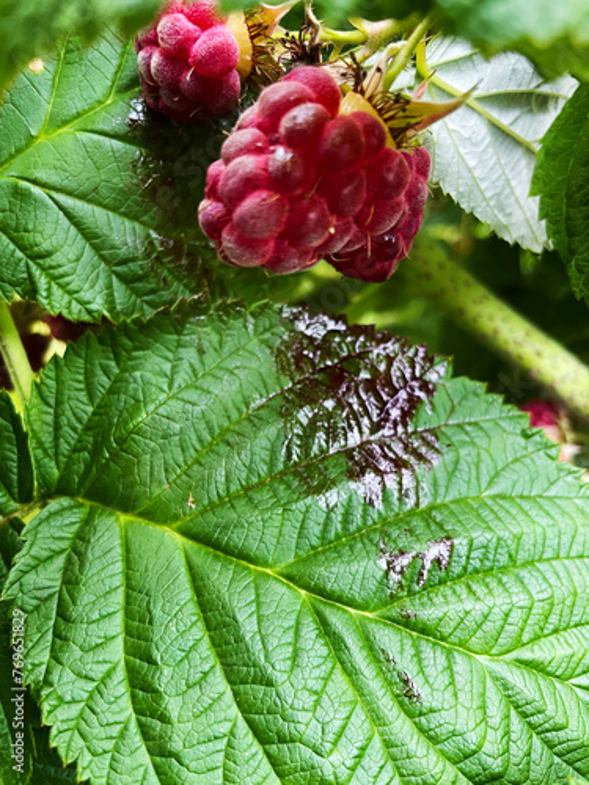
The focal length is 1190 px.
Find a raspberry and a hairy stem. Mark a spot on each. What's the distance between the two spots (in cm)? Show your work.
Raspberry: at (313, 186), depth ≈ 11.7 cm
Hairy stem: at (406, 52), depth ≈ 11.6 cm
Gap across the image ≈ 1.6 cm
Depth gap = 11.7 − 11.6 = 0.1 cm
Distance = √(gap across the image² + depth gap²) = √(1.6² + 0.1²) = 1.6 cm
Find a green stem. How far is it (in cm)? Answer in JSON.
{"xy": [363, 35], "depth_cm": 12.1}
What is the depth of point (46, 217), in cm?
14.3
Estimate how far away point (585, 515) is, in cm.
14.2
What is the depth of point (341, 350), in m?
0.145
